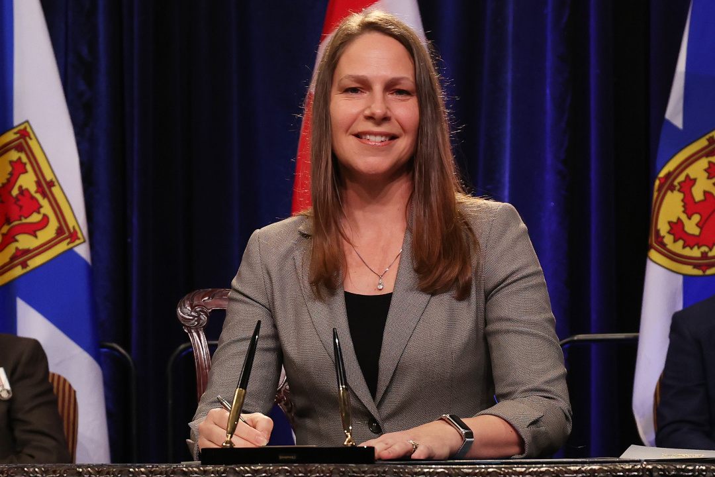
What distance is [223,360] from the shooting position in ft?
10.0

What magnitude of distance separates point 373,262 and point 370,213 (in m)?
0.17

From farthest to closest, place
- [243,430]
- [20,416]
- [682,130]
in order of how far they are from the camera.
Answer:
[682,130]
[20,416]
[243,430]

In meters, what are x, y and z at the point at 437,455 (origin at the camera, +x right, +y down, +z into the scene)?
(0.12, 0.32, 2.20)

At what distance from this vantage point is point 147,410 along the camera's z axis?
5984 mm

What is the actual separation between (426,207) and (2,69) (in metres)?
2.75

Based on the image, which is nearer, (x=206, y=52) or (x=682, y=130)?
(x=682, y=130)

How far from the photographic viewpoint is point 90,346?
5.40 metres

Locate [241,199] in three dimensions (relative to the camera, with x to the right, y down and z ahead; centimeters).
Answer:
(-48, -16, 628)

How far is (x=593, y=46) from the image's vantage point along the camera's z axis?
575 cm

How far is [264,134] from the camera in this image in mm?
6297

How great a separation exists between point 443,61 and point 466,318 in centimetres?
322

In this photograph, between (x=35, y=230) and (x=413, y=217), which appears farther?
(x=35, y=230)

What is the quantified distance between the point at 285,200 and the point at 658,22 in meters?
1.70

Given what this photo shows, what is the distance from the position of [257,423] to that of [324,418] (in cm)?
56

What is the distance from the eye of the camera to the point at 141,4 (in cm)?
600

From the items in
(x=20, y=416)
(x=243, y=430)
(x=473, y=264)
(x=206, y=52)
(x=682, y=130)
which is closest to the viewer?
(x=243, y=430)

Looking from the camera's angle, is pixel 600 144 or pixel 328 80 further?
pixel 600 144

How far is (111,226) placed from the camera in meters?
6.01

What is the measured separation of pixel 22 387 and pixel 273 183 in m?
2.08

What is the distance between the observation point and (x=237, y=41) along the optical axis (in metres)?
6.26

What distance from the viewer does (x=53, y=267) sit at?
543 centimetres

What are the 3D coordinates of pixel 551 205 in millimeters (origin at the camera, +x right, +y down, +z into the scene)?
(746, -129, 5762)
